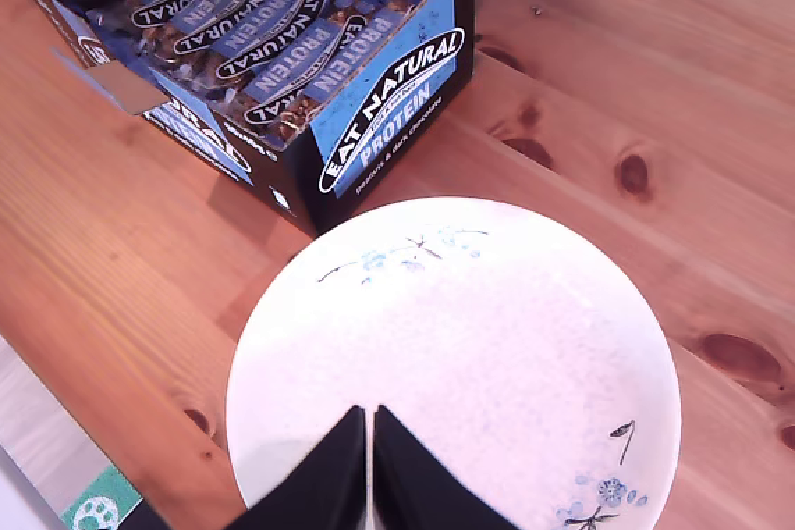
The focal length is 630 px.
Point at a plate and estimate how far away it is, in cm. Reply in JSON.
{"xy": [468, 316], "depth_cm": 31.4}
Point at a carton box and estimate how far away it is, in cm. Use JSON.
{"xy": [313, 178], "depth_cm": 30.6}
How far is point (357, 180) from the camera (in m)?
0.341
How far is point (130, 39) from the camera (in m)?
0.390
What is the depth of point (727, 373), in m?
0.292
